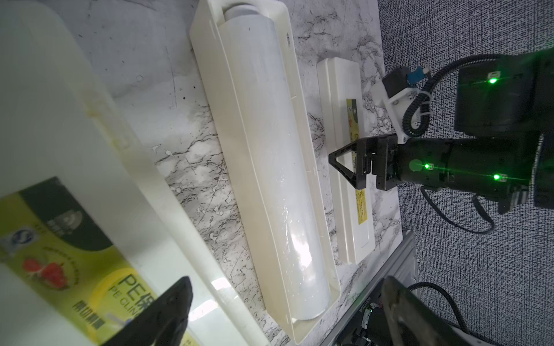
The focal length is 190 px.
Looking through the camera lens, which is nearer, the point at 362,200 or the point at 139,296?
the point at 139,296

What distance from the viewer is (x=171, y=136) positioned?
0.190 m

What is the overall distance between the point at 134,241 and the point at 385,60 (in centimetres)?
64.5

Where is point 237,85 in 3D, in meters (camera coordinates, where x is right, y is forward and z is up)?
(-0.039, 0.169, 0.074)

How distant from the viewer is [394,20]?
48.1 centimetres

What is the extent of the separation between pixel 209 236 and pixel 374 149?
227mm

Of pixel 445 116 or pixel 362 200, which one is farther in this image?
pixel 445 116

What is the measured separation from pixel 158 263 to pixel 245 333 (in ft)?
0.298

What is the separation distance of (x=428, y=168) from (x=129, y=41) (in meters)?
0.326

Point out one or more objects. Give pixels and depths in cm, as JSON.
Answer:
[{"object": "open dispenser", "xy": [227, 120], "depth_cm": 18.9}]

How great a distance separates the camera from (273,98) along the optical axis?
7.00 inches

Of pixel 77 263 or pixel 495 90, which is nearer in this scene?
pixel 77 263

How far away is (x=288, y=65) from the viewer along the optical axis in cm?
20.4

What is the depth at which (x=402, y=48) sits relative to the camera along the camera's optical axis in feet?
1.602

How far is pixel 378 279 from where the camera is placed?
46.5 cm

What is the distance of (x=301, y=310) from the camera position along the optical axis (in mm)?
224

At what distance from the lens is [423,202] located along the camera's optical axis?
569mm

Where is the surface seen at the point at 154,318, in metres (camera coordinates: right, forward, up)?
(-0.047, 0.071, -0.049)
